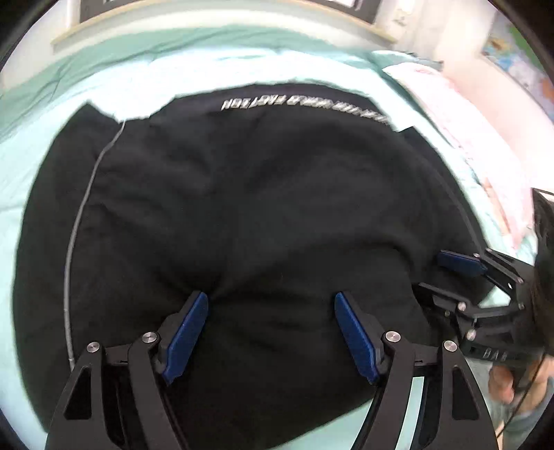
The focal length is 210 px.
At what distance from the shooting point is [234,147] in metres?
0.141

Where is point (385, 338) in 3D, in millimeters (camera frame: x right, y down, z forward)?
(45, 41, 70)

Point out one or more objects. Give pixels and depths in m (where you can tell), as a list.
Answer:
- large garment (242, 215): 0.125 m
- mint bedspread (42, 151)

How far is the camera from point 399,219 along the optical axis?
13.9 centimetres

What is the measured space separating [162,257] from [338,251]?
10.1cm

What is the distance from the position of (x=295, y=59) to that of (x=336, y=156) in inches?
20.27

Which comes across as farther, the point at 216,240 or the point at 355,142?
the point at 355,142

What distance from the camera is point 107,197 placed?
0.380ft

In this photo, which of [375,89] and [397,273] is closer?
[397,273]

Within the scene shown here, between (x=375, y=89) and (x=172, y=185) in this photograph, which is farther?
(x=375, y=89)

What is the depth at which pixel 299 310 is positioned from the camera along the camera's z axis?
10.6cm

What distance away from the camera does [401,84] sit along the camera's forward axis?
491mm

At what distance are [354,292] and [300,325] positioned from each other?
0.120ft

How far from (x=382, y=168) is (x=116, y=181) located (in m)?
0.202

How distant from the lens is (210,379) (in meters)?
0.087

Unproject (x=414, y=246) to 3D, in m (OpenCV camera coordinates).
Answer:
(0.106, 0.008, 0.137)

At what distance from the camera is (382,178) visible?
14.5 cm

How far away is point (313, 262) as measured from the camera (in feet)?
0.380
